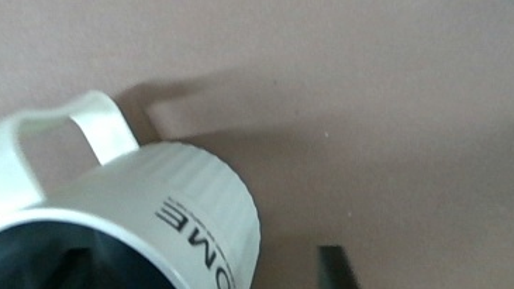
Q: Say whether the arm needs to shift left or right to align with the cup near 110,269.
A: Pretty sure it's left.
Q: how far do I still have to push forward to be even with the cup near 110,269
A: Still 0.7 cm.
